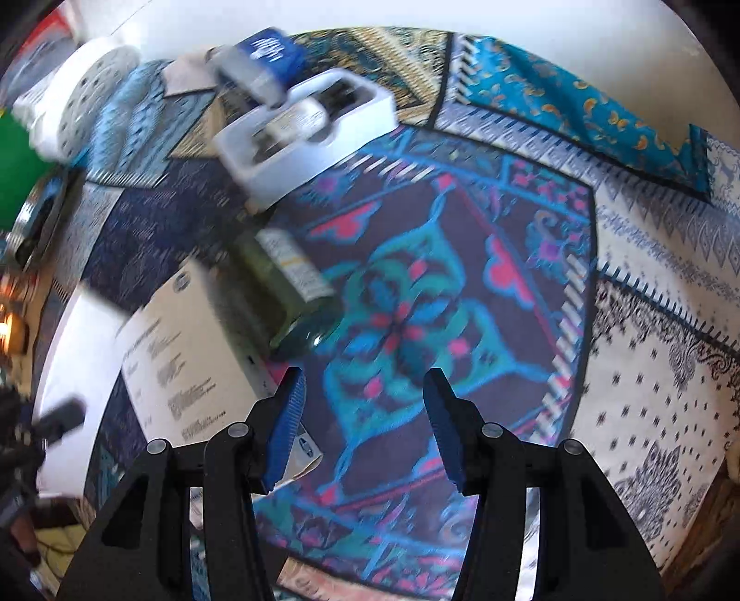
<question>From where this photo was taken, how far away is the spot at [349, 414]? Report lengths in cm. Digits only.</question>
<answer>11.9</answer>
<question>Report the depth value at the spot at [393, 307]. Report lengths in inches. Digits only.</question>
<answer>5.1</answer>
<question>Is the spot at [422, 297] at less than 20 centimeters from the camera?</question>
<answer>yes</answer>
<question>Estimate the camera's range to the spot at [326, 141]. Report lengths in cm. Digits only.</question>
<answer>13.7</answer>
